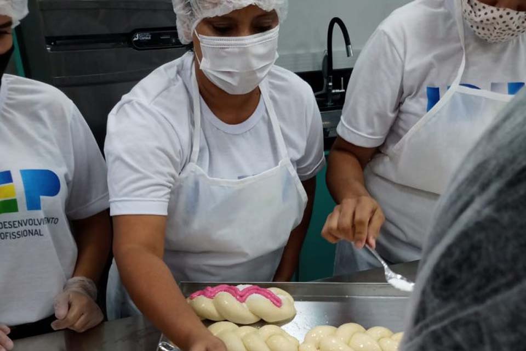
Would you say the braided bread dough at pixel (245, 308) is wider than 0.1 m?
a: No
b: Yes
a

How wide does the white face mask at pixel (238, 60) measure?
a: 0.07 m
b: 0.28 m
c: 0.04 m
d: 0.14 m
d

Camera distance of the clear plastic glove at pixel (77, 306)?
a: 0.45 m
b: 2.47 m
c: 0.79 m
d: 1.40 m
d

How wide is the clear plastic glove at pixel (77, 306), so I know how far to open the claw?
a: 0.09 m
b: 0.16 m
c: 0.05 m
a

